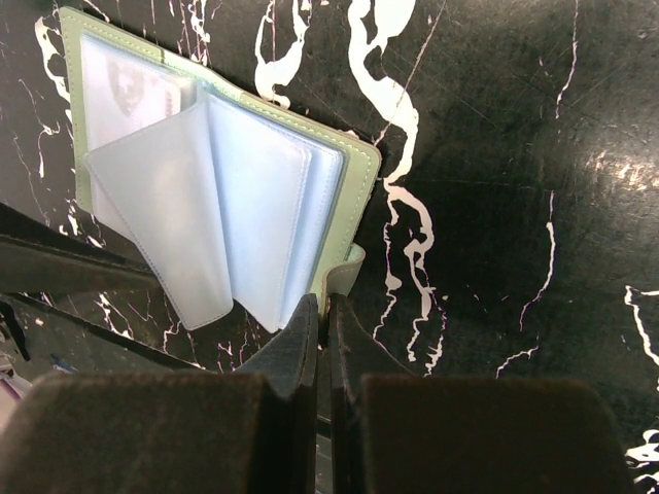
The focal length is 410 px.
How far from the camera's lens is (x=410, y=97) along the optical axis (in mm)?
131

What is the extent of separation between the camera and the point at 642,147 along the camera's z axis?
110 mm

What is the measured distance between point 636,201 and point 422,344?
0.09 meters

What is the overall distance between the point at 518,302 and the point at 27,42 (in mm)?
260

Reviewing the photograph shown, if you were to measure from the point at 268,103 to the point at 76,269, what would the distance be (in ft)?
0.32

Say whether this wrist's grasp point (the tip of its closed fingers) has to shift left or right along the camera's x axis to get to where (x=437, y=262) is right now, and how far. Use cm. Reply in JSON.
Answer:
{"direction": "right", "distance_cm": 4.2}

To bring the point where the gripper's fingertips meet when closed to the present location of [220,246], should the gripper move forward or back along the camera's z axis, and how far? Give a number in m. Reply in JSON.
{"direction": "forward", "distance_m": 0.027}

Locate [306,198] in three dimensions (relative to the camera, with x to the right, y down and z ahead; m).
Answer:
(-0.009, -0.020, 0.149)

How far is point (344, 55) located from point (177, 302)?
0.12 m

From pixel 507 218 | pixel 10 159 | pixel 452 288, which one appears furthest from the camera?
pixel 10 159

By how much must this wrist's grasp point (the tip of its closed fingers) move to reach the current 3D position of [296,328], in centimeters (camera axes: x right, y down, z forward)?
(-0.8, 0.1, -4.2)

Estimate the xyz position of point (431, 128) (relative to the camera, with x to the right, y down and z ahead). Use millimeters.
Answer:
(34, -41, 133)

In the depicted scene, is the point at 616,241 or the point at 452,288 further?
the point at 452,288

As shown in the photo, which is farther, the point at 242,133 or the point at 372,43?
the point at 242,133

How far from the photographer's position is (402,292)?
16.7 cm

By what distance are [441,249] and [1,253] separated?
0.512 ft

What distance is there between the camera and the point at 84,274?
0.16 metres

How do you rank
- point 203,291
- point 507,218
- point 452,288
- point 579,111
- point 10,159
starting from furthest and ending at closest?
point 10,159, point 203,291, point 452,288, point 507,218, point 579,111

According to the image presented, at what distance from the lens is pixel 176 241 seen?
0.519 feet

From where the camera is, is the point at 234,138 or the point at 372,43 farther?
the point at 234,138

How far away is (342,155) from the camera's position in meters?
0.14

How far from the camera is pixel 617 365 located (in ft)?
0.46

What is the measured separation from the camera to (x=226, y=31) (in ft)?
0.49

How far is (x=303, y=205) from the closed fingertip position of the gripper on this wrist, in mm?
38

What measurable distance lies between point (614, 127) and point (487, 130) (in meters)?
0.03

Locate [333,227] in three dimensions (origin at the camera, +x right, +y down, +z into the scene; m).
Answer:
(0.001, -0.009, 0.157)

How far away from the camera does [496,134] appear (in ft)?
0.41
